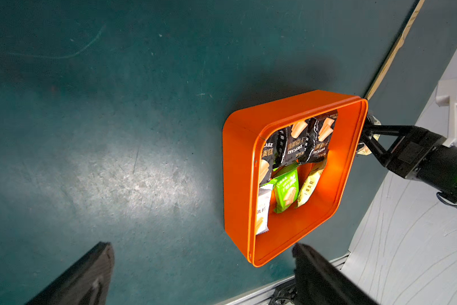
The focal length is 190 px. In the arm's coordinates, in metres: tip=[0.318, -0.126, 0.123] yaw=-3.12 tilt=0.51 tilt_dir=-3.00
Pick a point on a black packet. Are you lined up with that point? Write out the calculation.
Black packet: at (322, 122)
Spot straight below the gripper: (148, 162)
Error right in the picture ≈ 0.214 m
Error up in the picture ≈ 0.015 m
Picture right, in the arm's axes = (cos(yaw), sin(yaw)) = (cos(-3.12), sin(-3.12)) = (-1.000, -0.022)
Picture up, in the arm's axes = (-sin(yaw), cos(yaw)) = (0.022, -1.000)
Move = error right × picture right + error up × picture up = 0.214 × (-1.000, -0.022) + 0.015 × (0.022, -1.000) = (-0.214, -0.020) m
New position = tip + move = (0.318, -0.126) + (-0.214, -0.020) = (0.104, -0.146) m
Length of the move = √((-0.214)² + (-0.020)²) = 0.215 m
Lined up (within 0.02 m)? 0.215 ≥ 0.02, so no
